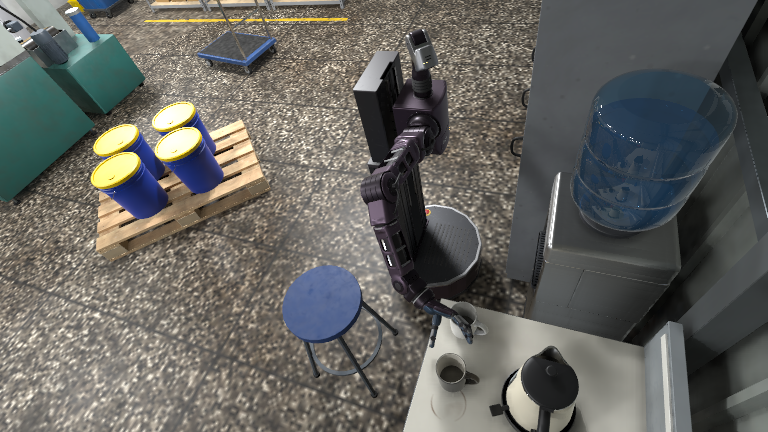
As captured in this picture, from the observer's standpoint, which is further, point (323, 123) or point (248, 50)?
point (248, 50)

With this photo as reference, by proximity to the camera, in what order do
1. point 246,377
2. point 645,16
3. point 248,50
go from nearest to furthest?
point 645,16 → point 246,377 → point 248,50

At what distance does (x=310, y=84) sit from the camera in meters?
3.69

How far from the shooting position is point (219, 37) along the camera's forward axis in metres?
4.31

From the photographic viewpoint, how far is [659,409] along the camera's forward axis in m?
0.89

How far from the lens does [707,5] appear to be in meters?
0.89

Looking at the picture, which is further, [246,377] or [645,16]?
[246,377]

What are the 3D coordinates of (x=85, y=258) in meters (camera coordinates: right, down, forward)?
(-2.138, 0.304, 2.781)

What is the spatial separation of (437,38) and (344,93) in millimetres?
1128

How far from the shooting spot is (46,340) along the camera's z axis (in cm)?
240.0

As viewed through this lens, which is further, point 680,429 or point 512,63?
point 512,63

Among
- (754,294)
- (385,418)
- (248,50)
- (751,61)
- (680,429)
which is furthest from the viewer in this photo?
(248,50)

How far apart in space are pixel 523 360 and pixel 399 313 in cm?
106.3

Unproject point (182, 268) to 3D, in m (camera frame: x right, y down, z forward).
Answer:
(-1.331, 0.347, 2.566)

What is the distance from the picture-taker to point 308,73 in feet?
12.54

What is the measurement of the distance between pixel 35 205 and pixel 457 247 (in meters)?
3.56

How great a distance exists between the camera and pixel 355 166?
288.0 cm

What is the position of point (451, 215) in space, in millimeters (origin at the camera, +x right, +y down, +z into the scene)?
(372, -3, 2140)

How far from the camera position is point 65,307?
8.318 feet

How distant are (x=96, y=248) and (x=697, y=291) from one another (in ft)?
10.56

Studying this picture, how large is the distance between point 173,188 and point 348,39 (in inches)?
93.61

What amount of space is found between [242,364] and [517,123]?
2413 mm

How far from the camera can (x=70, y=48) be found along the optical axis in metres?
3.78
